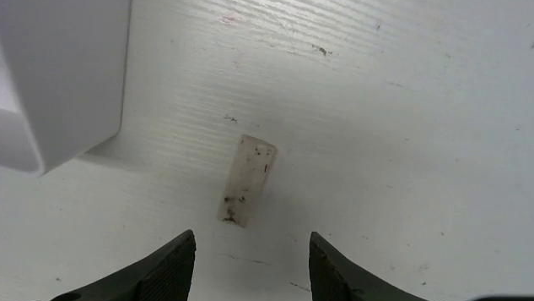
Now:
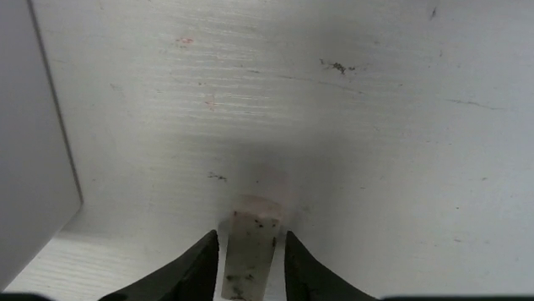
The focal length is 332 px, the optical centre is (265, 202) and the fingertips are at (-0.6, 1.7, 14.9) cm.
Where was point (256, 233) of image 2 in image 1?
[254, 160]
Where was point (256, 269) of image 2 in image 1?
[249, 192]
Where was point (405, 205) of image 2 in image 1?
[356, 154]
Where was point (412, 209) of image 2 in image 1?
[361, 158]
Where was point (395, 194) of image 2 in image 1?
[350, 145]
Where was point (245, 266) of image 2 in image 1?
[240, 189]
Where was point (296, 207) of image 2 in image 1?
[283, 149]
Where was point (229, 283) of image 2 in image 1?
[225, 204]
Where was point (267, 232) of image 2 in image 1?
[262, 160]
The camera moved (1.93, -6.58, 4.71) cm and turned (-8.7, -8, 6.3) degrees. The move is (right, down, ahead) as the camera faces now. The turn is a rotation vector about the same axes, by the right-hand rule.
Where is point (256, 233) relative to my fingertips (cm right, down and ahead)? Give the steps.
In image 1: (254, 160)
Lens distortion: small
Corrected for the turn = (254, 160) rotated by (8.7, 8, -6.3) degrees = (293, 106)
Disparity in y = 106 − 233 = -127 px
Pixels from centre = 106 − 202 = -96 px
Depth = (focal length × move down − pixels from centre × move ahead) / disparity = (332 × (-6.58) − (-96) × 4.71) / (-127) = (-2184.56 − (-452.16)) / (-127) = -1732.4 / (-127) = 13.6 cm
Right of the camera = (x − centre x) × depth / focal length = (256 − 265) × 13.6 / 332 = -0.4 cm
Down from the camera = (y − centre y) × depth / focal length = (233 − 202) × 13.6 / 332 = 1.3 cm
From the fingertips = (right, down, depth) − fingertips = (-0.4, 1.3, 13.6) − (-0.6, 1.7, 14.9) = (0.2, -0.4, -1.3) cm
Would the fingertips close on that exact spot? maybe
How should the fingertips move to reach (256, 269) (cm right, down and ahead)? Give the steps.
In image 1: (249, 192)
Lens distortion: small
Corrected for the turn = (249, 192) rotated by (8.7, 8, -6.3) degrees = (292, 140)
Disparity in y = 140 − 269 = -129 px
Pixels from centre = 140 − 202 = -62 px
Depth = (focal length × move down − pixels from centre × move ahead) / disparity = (332 × (-6.58) − (-62) × 4.71) / (-129) = (-2184.56 − (-292.02)) / (-129) = -1892.54 / (-129) = 14.7 cm
Right of the camera = (x − centre x) × depth / focal length = (256 − 265) × 14.7 / 332 = -0.4 cm
Down from the camera = (y − centre y) × depth / focal length = (269 − 202) × 14.7 / 332 = 3.0 cm
From the fingertips = (right, down, depth) − fingertips = (-0.4, 3.0, 14.7) − (-0.6, 1.7, 14.9) = (0.2, 1.3, -0.2) cm
Would the fingertips close on that exact spot? yes
